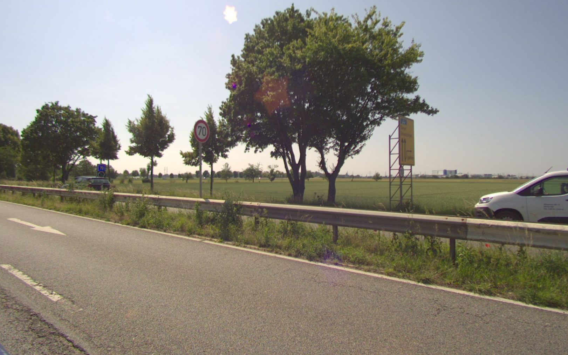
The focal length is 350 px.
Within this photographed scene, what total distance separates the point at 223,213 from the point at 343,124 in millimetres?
15158

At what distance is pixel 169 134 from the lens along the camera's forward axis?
127 ft

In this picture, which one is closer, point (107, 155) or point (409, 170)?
point (409, 170)

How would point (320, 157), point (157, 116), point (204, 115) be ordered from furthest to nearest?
1. point (157, 116)
2. point (204, 115)
3. point (320, 157)

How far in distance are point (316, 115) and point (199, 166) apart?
517 inches

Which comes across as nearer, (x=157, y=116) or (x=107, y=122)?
(x=157, y=116)

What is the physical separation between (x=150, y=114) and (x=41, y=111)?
851 inches

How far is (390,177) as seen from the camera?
1690cm

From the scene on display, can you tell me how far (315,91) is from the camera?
18.2 metres

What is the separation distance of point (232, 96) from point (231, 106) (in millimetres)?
1584

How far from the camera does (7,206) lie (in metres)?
15.8

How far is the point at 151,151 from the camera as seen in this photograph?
1504 inches

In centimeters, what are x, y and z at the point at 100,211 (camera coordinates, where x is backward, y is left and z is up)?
(-1170, 632, -115)

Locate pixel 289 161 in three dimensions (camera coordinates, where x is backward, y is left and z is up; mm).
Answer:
(-26154, -409, 1159)

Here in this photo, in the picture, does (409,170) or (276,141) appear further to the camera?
(276,141)

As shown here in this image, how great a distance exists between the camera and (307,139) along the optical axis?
2249 cm

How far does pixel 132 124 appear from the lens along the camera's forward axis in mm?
37865

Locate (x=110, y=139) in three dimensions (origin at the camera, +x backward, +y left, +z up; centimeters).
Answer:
(-4407, 2263, 479)

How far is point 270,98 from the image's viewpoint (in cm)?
2085

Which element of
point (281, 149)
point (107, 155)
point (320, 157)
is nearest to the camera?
point (320, 157)

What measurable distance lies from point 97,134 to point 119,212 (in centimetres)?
4724

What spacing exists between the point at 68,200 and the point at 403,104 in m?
18.1

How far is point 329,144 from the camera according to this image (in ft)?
71.9
